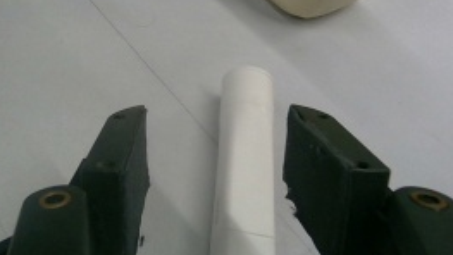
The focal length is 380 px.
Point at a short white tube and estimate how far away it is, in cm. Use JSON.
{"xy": [245, 167], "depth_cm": 14.3}
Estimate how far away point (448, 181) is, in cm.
18.6
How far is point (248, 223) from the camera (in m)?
0.131
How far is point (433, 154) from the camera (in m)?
0.195
